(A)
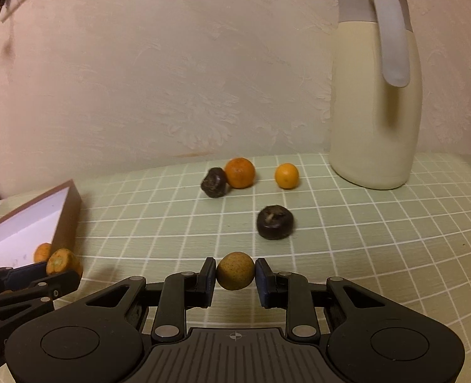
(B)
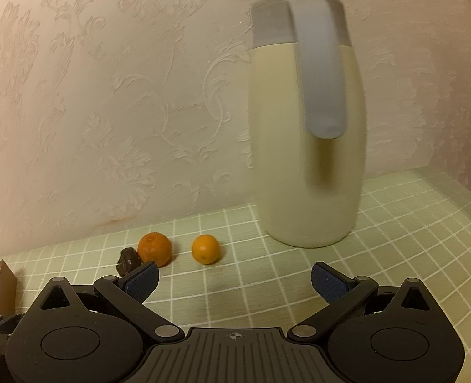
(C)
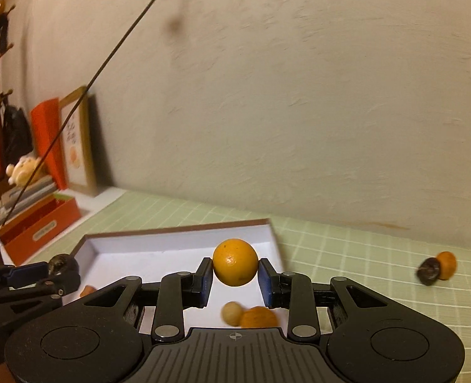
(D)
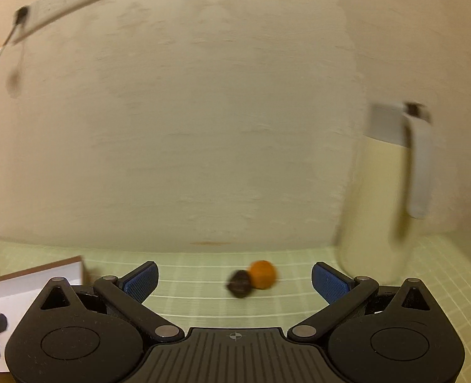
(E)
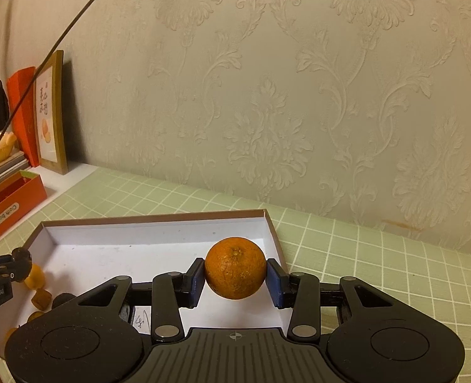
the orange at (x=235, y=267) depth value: 12.0 cm
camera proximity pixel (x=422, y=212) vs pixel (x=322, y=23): pixel (x=322, y=23)
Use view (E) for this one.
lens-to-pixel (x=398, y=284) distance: 21.5 cm
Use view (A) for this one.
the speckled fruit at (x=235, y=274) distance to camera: 11.8 cm
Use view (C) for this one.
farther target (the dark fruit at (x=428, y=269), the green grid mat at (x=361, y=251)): the green grid mat
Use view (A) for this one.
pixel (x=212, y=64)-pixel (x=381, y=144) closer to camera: pixel (x=381, y=144)
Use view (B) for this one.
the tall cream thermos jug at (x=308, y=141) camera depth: 19.3 cm
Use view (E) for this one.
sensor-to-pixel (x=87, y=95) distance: 47.3 cm
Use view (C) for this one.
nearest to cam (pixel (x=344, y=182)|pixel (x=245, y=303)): pixel (x=245, y=303)
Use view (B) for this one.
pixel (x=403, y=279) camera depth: 19.3 cm
